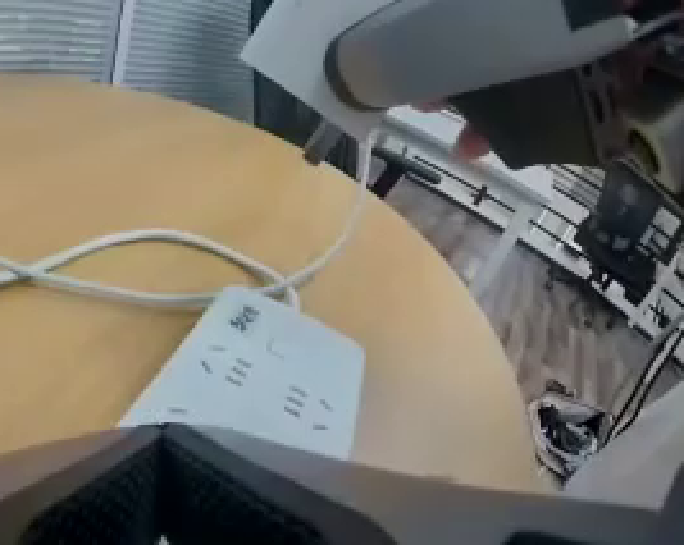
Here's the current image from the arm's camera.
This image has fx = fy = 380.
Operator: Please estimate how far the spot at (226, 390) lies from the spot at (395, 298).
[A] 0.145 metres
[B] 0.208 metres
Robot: [B] 0.208 metres
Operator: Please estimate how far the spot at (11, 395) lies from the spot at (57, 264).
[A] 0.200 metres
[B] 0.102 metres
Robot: [B] 0.102 metres
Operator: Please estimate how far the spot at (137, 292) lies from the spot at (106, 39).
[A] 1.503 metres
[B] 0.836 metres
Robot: [B] 0.836 metres
